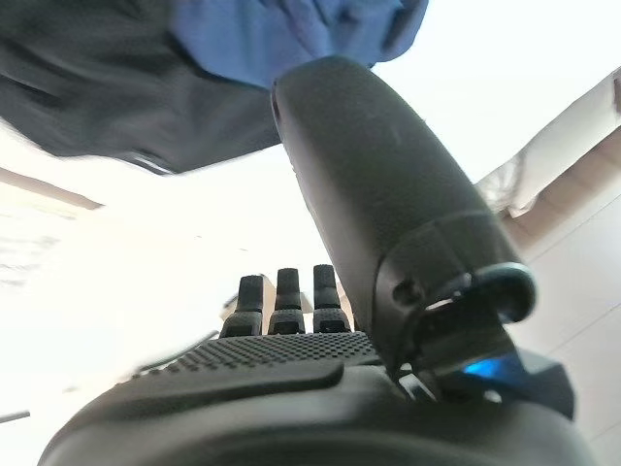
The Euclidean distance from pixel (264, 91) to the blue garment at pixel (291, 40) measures 2.4 inches.
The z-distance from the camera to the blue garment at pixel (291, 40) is 11.6 inches.
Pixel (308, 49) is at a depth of 12.1 inches.
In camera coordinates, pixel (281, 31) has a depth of 11.3 inches.
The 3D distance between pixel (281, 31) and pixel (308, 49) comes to 1.3 inches.
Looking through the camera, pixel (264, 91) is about 13.3 inches away.
